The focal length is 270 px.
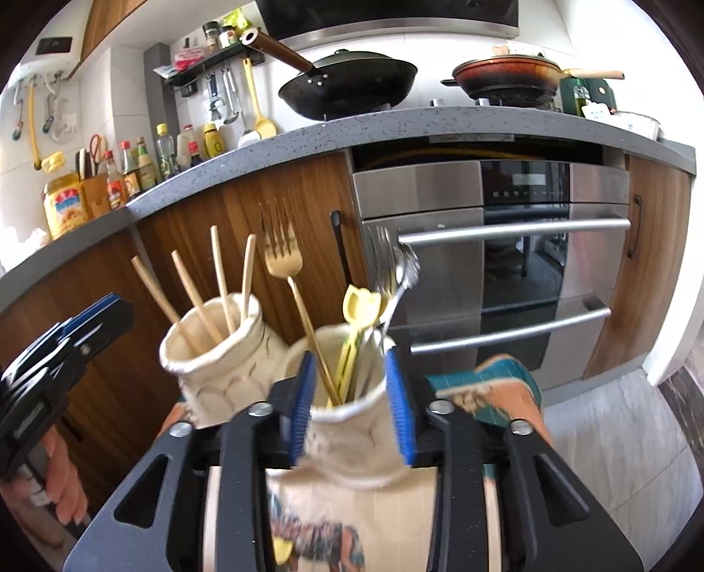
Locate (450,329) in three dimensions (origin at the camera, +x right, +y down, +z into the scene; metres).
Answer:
(0.191, 0.076, 0.502)

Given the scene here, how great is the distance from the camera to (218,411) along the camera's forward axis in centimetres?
14.7

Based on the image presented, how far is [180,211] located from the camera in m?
0.417

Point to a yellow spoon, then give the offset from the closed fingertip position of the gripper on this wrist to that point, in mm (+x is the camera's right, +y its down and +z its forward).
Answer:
[361, 303], offset (5, -28, 54)

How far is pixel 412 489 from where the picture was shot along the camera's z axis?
0.568 ft

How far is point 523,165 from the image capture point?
0.341 m

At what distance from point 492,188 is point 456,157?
0.075 meters

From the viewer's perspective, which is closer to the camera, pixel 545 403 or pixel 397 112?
pixel 397 112

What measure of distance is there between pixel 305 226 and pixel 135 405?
490 millimetres

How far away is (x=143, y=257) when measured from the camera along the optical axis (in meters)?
0.463

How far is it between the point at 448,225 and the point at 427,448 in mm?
397

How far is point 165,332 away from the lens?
511 millimetres

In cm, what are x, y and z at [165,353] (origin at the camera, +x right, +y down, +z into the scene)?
(-12.6, 4.3, 14.7)

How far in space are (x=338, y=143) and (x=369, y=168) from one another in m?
0.069

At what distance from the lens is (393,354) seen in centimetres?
11.3

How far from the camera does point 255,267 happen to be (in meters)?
0.464

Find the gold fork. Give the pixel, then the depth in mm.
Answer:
(288, 275), 197 mm

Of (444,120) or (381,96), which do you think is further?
(381,96)

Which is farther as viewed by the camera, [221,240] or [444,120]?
[221,240]
